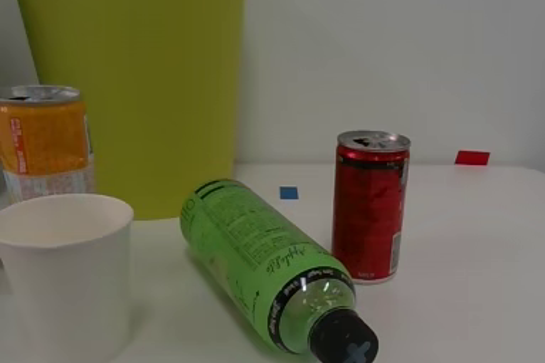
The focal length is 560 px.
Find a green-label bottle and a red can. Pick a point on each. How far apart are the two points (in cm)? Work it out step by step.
Green-label bottle: at (263, 271), depth ≈ 31.3 cm
Red can: at (370, 202), depth ≈ 38.7 cm
Difference in the image plane ≈ 7.8 cm
Depth difference = 38.7 - 31.3 = 7.4 cm
Straight-line distance = √(difference in the image plane² + depth difference²) = √(7.8² + 7.4²) = 10.8 cm
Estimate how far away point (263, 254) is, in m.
0.32
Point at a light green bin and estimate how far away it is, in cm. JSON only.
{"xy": [134, 64], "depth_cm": 43.9}
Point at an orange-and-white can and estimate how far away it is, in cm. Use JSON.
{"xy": [46, 141], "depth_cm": 32.9}
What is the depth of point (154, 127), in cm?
47.1
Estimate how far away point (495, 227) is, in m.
0.54
